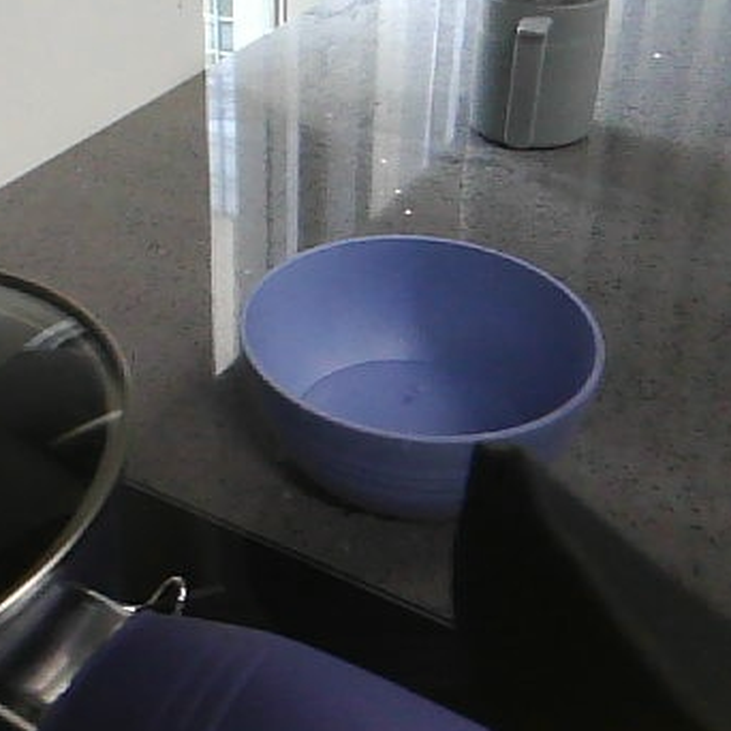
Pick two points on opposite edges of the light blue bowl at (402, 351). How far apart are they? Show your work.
True span ≈ 14.3 cm
Edges: (278, 434), (569, 288)
Span in pixels = √((569 - 278)² + (434 - 288)²) = 326 px
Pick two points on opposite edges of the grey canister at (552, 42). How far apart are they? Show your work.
True span ≈ 8.1 cm
Edges: (477, 34), (601, 48)
Span in pixels = √((601 - 477)² + (48 - 34)²) = 125 px
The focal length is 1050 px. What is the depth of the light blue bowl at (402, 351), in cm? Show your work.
Depth = focal length × true span / span in pixels = 1050 × 14.3 / 326 = 46.1 cm
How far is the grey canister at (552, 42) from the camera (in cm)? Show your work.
Depth = focal length × true span / span in pixels = 1050 × 8.1 / 125 = 68.0 cm
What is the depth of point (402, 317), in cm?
50.9
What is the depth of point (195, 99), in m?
0.824
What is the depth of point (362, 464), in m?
0.397
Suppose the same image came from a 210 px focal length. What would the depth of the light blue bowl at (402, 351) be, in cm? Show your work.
Depth = focal length × true span / span in pixels = 210 × 14.3 / 326 = 9.2 cm
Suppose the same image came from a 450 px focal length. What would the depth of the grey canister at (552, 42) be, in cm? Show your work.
Depth = focal length × true span / span in pixels = 450 × 8.1 / 125 = 29.2 cm
